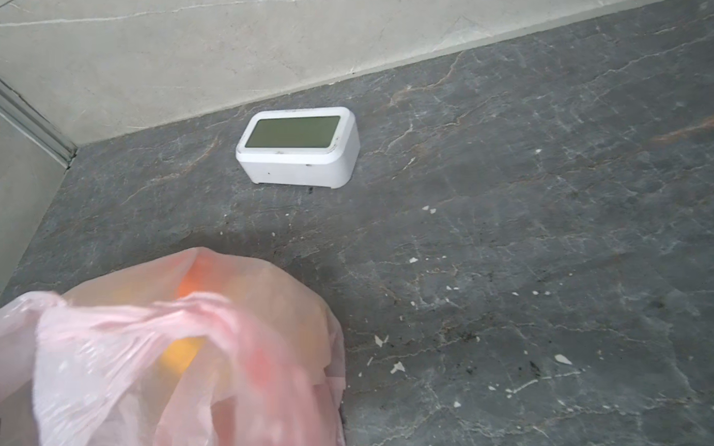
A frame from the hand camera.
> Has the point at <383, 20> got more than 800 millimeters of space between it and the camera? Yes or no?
no
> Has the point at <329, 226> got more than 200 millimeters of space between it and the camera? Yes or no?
yes
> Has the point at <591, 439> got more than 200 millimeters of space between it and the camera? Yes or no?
yes
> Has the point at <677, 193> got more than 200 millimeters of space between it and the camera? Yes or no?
yes
